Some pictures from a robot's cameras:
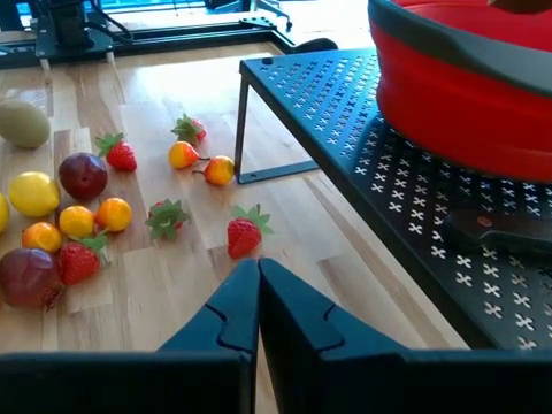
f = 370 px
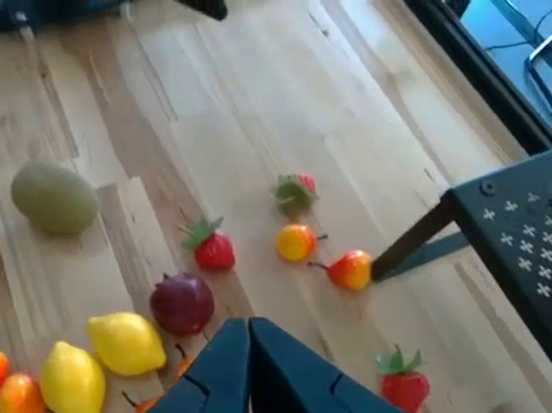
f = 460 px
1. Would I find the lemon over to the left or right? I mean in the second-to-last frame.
left
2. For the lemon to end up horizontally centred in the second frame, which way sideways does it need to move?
right
